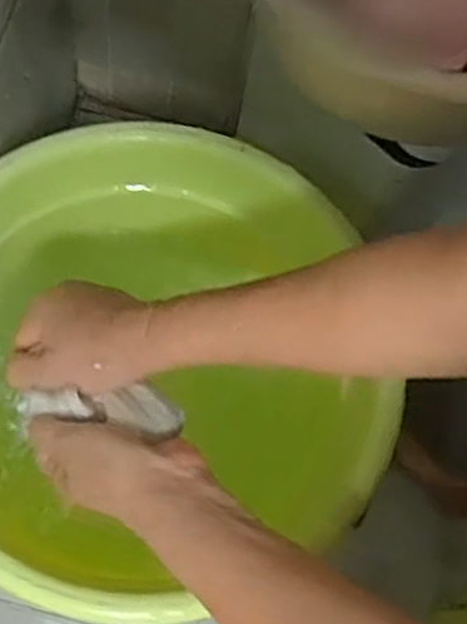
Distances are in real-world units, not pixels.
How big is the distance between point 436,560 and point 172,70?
2.052 feet

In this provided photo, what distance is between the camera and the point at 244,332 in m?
0.42

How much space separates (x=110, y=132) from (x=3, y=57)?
156 millimetres

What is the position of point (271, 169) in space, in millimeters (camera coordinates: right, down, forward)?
(26, -107, 582)

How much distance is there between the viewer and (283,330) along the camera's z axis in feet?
1.35

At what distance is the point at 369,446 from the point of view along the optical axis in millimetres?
492

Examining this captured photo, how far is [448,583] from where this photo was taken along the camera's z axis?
774 mm

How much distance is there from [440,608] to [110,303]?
1.702ft

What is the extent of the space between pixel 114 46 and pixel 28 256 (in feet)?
1.18

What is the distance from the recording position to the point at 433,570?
0.78 metres

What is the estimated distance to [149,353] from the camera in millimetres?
437

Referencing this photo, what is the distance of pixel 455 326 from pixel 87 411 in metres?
0.21

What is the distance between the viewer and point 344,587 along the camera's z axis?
0.36 metres

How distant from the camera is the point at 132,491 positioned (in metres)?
0.39

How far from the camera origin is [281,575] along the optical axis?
1.162 feet

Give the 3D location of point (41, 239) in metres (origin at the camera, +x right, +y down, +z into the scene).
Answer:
(-0.165, -0.062, 0.626)

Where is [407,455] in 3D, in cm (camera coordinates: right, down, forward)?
(17.8, 15.1, 78.6)
